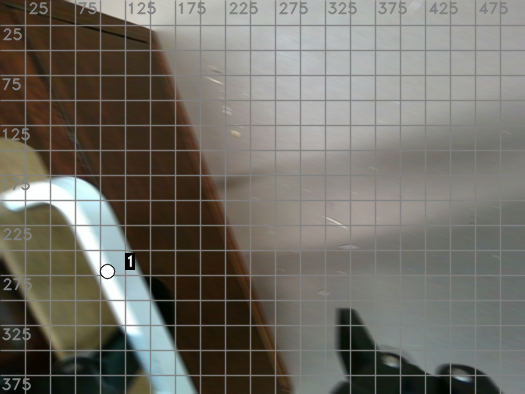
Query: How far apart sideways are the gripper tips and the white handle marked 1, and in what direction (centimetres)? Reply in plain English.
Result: 4.9 centimetres left to line up with the white handle marked 1.
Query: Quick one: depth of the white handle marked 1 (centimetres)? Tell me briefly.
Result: Roughly 11.9 centimetres.
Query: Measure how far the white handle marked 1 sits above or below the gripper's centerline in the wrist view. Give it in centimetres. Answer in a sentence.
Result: Shift 4.0 centimetres up to line up.
